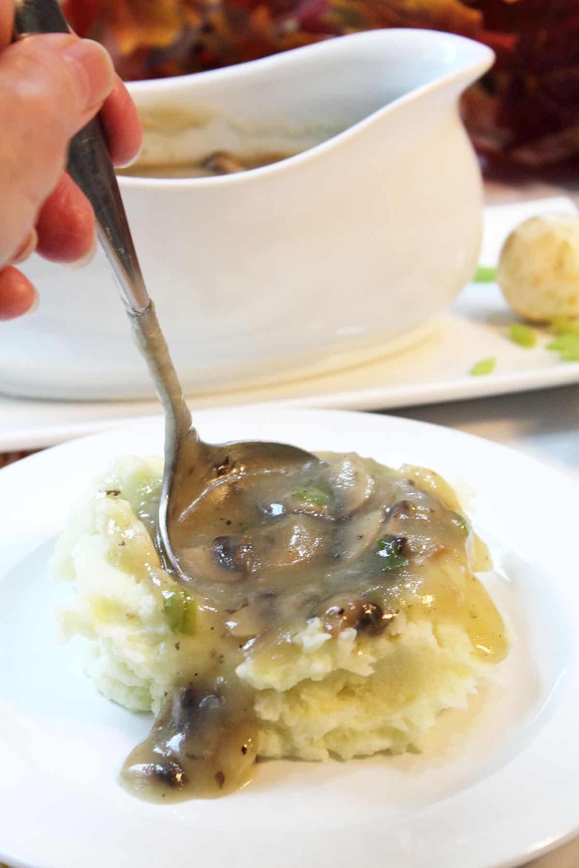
### Quick check: width of the mashed potato?
102 mm

### How far away from the viewer does the sliced mushroom near 288,542 sit?
354 mm

